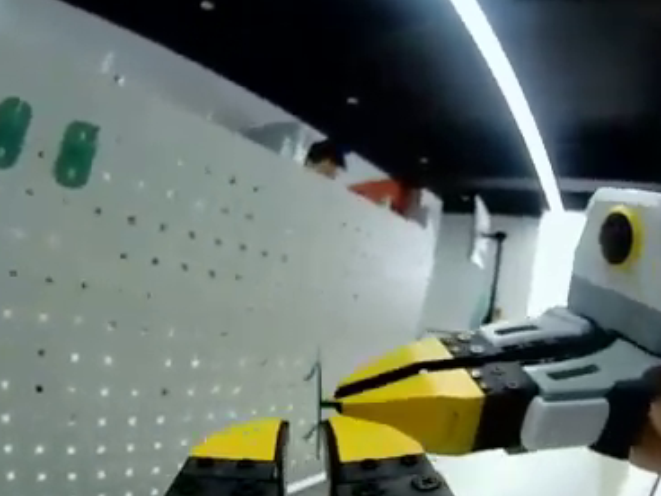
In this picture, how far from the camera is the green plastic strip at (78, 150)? Depth: 0.217 m.
